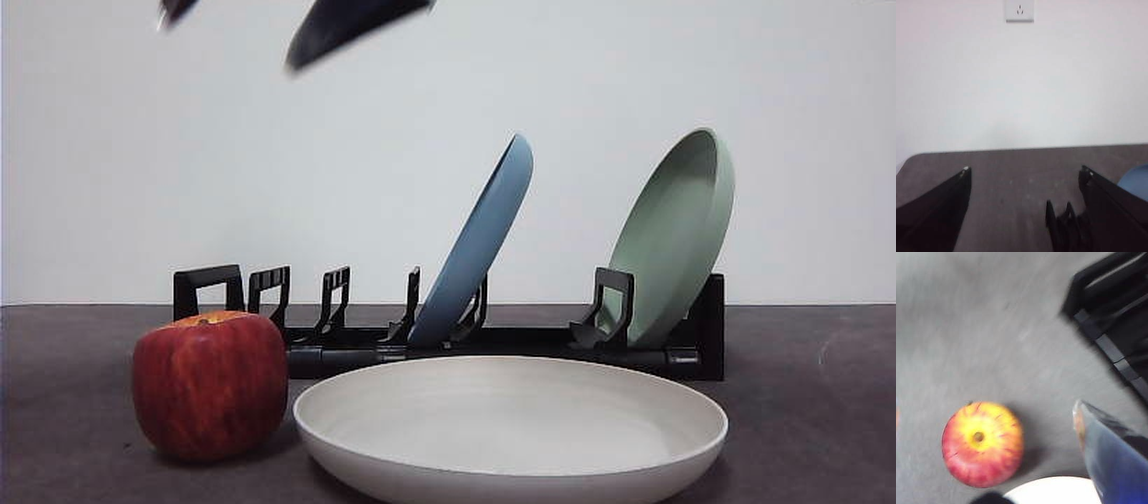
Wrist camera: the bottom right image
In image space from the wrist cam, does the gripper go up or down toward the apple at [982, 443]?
Down
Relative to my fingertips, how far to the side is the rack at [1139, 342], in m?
Right: 0.155 meters
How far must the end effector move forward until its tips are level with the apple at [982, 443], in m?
0.095 meters
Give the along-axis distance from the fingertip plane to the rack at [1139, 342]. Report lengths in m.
0.193 meters
